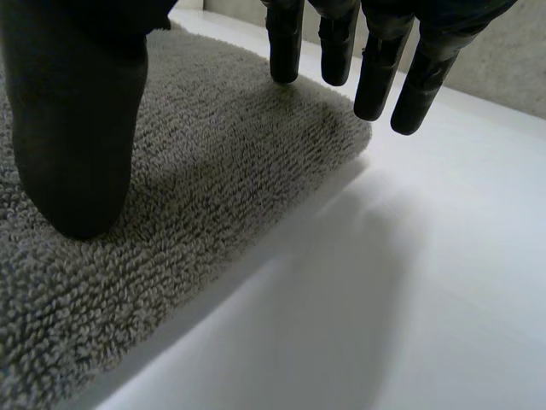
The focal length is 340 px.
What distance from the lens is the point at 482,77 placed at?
1.847ft

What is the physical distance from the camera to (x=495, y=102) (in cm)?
56.1

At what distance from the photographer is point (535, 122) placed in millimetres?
511

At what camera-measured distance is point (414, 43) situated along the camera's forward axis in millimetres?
612

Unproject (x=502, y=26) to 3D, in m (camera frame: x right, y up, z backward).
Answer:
(0.366, 0.276, -0.524)

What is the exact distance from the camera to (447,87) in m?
0.598

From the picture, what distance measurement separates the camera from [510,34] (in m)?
0.521

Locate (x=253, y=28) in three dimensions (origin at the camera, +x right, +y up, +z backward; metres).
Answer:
(-0.037, 0.400, -0.771)

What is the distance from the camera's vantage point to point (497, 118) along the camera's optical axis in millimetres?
504

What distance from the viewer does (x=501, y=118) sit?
50.6 cm

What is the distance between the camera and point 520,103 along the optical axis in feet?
1.778
